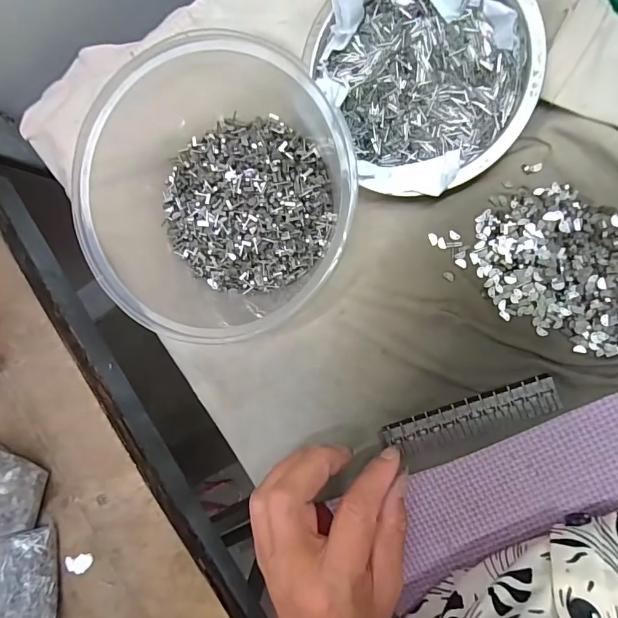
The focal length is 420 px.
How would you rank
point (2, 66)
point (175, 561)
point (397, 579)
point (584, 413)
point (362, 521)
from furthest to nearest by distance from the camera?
point (2, 66)
point (175, 561)
point (584, 413)
point (397, 579)
point (362, 521)

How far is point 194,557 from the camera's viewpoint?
0.889 ft

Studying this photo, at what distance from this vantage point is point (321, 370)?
267 mm

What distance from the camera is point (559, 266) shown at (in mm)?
230

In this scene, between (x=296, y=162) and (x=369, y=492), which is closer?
(x=369, y=492)

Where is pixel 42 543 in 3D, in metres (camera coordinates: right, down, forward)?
(-0.172, 0.151, 0.273)

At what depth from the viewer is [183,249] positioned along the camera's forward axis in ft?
0.863

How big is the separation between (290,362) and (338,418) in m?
0.046

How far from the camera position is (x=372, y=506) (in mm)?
202

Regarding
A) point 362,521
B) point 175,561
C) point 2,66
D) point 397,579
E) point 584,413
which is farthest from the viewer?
point 2,66

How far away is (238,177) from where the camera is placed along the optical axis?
24.4 centimetres

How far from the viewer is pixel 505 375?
9.65 inches

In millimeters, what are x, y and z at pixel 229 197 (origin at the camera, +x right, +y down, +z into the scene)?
(-46, -64, 245)

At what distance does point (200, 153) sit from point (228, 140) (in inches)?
0.74

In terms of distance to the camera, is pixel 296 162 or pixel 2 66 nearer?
pixel 296 162

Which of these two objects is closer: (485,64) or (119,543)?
(485,64)

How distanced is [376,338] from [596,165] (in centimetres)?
14.9

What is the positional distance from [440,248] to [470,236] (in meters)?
0.018

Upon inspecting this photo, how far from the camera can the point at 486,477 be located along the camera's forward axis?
25.6 centimetres

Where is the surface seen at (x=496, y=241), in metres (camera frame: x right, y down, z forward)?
(0.105, -0.038, 0.238)

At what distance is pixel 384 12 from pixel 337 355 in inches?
7.78

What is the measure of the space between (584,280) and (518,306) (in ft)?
0.113

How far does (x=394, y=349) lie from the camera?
25.5 cm
